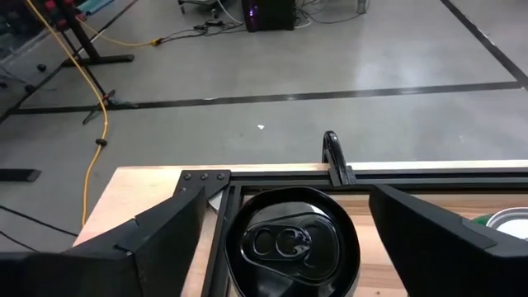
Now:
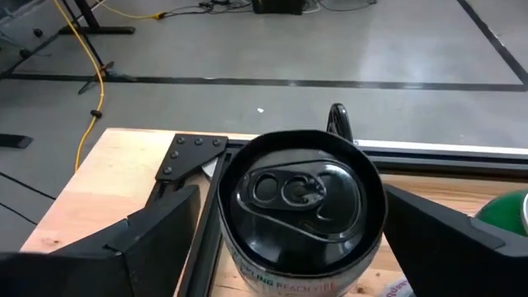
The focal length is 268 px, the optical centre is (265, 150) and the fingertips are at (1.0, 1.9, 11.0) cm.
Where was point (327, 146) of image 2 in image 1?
[311, 199]
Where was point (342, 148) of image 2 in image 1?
[324, 200]
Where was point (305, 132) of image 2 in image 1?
[293, 189]
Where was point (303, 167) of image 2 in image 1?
[292, 221]
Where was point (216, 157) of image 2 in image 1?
[221, 191]
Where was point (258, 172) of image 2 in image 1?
[256, 227]
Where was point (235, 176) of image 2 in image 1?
[239, 228]
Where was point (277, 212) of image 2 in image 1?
[274, 262]
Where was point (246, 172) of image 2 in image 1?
[247, 226]
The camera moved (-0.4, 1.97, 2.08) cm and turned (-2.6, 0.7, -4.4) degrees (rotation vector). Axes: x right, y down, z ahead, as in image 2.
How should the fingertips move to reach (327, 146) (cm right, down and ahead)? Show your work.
Match in image 1: (311, 199)
Lens distortion: small
Without the rotation = (311, 199) rotated by (2.6, -0.7, 4.4) degrees = (304, 190)
Parallax in y = 190 − 146 = 44 px
Pixels from centre = 190 − 150 = 40 px
Depth = (focal length × move down − pixels from centre × move ahead) / parallax = (268 × 1.97 − 40 × 2.08) / 44 = (527.96 − 83.2) / 44 = 444.76 / 44 = 10.1 cm
Right of the camera = (x − centre x) × depth / focal length = (327 − 265) × 10.1 / 268 = 2.3 cm
Down from the camera = (y − centre y) × depth / focal length = (146 − 150) × 10.1 / 268 = -0.2 cm
From the fingertips = (right, down, depth) − fingertips = (2.3, -0.2, 10.1) − (1.0, 1.9, 11.0) = (1.3, -2.1, -0.9) cm
Between the fingers? no
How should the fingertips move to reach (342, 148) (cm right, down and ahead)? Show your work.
Match in image 1: (324, 200)
Lens distortion: small
Without the rotation = (324, 200) rotated by (2.6, -0.7, 4.4) degrees = (317, 192)
Parallax in y = 192 − 148 = 44 px
Pixels from centre = 192 − 150 = 42 px
Depth = (focal length × move down − pixels from centre × move ahead) / parallax = (268 × 1.97 − 42 × 2.08) / 44 = (527.96 − 87.36) / 44 = 440.6 / 44 = 10.0 cm
Right of the camera = (x − centre x) × depth / focal length = (342 − 265) × 10.0 / 268 = 2.9 cm
Down from the camera = (y − centre y) × depth / focal length = (148 − 150) × 10.0 / 268 = -0.1 cm
From the fingertips = (right, down, depth) − fingertips = (2.9, -0.1, 10.0) − (1.0, 1.9, 11.0) = (1.9, -2.0, -1.0) cm
Between the fingers? no
